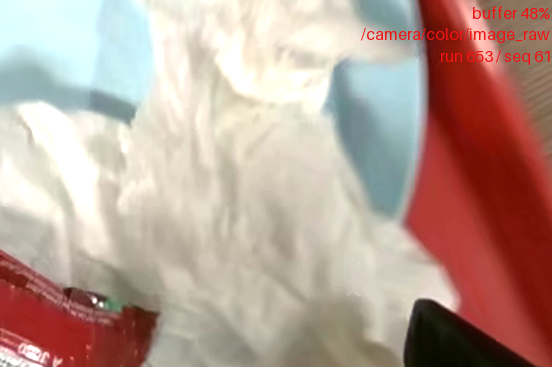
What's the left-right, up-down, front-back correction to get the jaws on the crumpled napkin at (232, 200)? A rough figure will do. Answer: right by 1cm / up by 1cm / forward by 3cm
